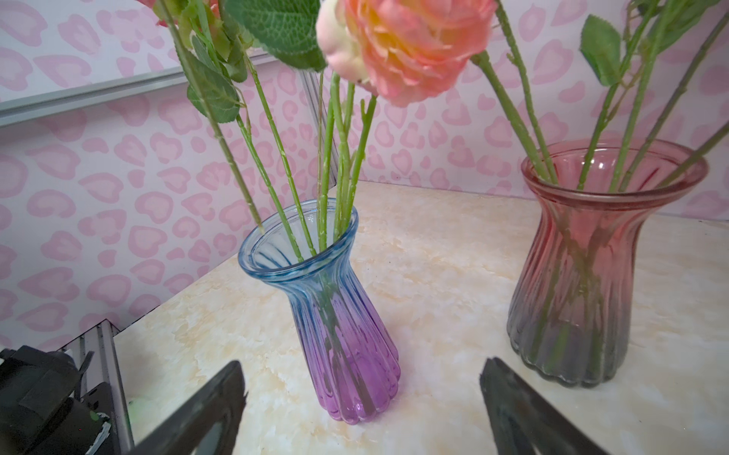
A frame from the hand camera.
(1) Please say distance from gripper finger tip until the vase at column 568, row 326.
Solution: 239 millimeters
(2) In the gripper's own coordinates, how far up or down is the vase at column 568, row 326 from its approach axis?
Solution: down by 93 millimeters
